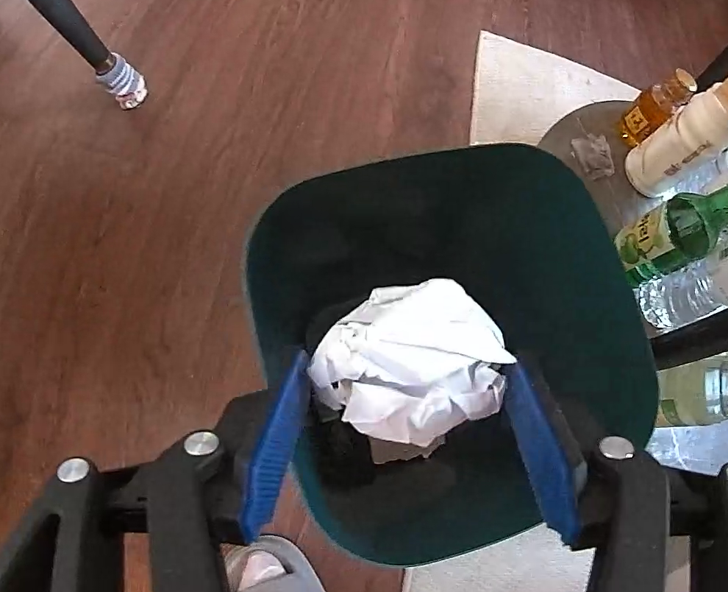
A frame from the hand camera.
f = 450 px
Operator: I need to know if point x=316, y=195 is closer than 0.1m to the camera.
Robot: no
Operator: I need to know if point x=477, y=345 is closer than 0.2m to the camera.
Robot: yes
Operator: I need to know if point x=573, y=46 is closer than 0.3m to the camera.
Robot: no
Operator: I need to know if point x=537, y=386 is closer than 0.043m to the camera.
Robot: no
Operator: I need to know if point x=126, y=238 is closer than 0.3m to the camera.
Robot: no
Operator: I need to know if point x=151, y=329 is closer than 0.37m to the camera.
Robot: no
